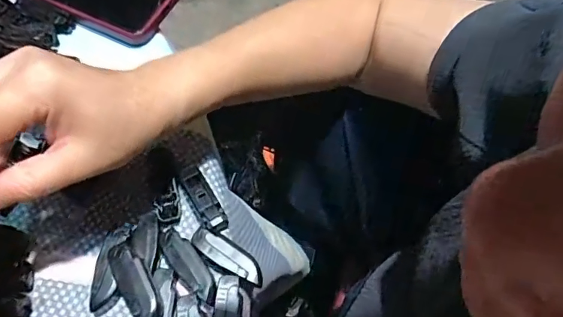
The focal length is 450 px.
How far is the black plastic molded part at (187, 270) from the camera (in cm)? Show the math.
Opposite edges: (161, 234), (214, 297)
Real size ≈ 5.4 cm
Size in pixels = √((214 − 161)² + (297 − 234)²) = 82 px
Depth = focal length × real size ÷ size in pixels = 450 × 5.4 ÷ 82 = 29.6 cm
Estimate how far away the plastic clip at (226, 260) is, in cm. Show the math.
Opposite edges: (194, 233), (262, 279)
Real size ≈ 5.4 cm
Size in pixels = √((262 − 194)² + (279 − 233)²) = 82 px
Depth = focal length × real size ÷ size in pixels = 450 × 5.4 ÷ 82 = 29.6 cm
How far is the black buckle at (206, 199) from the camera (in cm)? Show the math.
Opposite edges: (185, 168), (221, 231)
Real size ≈ 5.1 cm
Size in pixels = √((221 − 185)² + (231 − 168)²) = 73 px
Depth = focal length × real size ÷ size in pixels = 450 × 5.1 ÷ 73 = 31.4 cm
